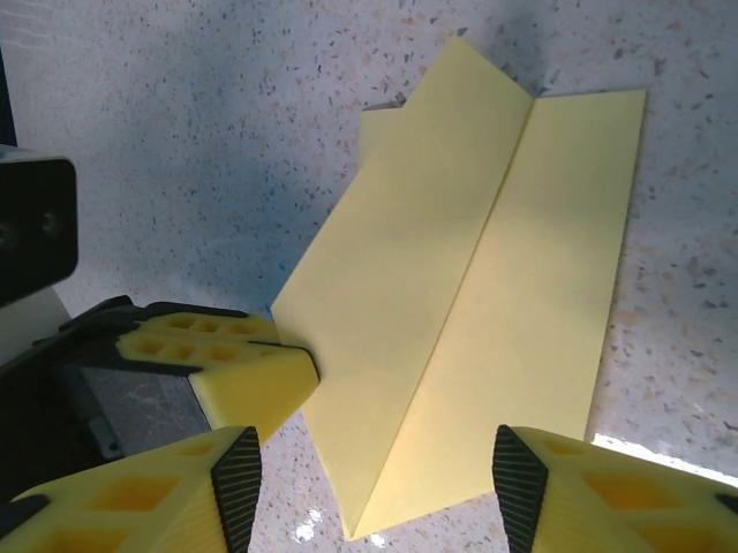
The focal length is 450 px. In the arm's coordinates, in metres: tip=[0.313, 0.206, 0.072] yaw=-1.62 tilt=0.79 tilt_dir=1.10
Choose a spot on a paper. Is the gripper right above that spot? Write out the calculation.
Paper: pixel (442, 339)
Spot straight below the gripper: (516, 366)
Error right in the picture ≈ -0.027 m
Error up in the picture ≈ 0.004 m
Picture right, in the arm's axes = (cos(yaw), sin(yaw)) = (cos(-1.62), sin(-1.62)) = (-0.049, -0.999)
Picture up, in the arm's axes = (-sin(yaw), cos(yaw)) = (0.999, -0.049)
Move = error right × picture right + error up × picture up = -0.027 × (-0.049, -0.999) + 0.004 × (0.999, -0.049) = (0.005, 0.027) m
New position = tip + move = (0.313, 0.206) + (0.005, 0.027) = (0.318, 0.233) m
Length of the move = √(0.005² + 0.027²) = 0.027 m
Lined up (within 0.02 m)? 0.027 ≥ 0.02, so no
